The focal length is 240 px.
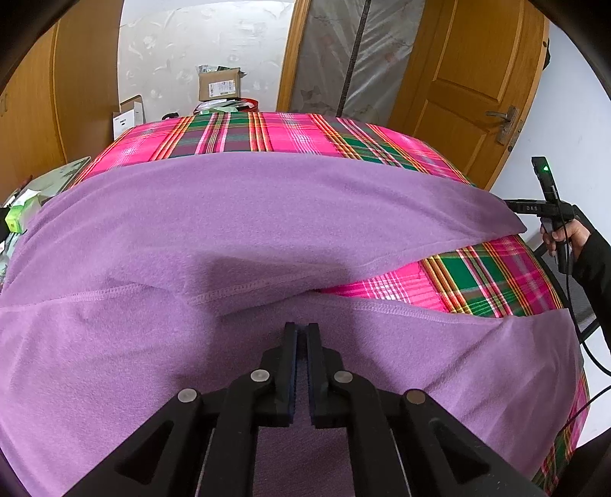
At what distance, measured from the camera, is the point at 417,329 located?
0.452 ft

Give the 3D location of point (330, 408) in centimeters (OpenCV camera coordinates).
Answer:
(0.9, 4.6, 6.6)

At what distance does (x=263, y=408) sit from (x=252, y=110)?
3.833 ft

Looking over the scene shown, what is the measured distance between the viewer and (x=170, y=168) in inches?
8.06

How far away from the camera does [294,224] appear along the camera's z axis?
182 millimetres

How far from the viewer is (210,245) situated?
153mm

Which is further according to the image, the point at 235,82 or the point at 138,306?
the point at 235,82

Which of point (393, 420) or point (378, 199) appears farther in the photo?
point (378, 199)

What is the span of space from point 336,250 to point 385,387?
3.94 inches

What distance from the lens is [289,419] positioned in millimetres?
63

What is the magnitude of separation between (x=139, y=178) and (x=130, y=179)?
0.01 metres

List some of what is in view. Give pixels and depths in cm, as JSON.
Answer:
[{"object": "purple fleece garment", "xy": [236, 214], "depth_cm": 17.9}]

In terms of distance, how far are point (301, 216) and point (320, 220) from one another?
0.02 m

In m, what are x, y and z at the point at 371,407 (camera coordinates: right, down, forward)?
(0.021, 0.043, 0.061)

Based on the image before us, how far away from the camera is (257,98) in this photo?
100.1 cm

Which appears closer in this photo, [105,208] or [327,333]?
[327,333]

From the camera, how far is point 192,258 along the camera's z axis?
4.71 inches

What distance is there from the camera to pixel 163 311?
0.12 m
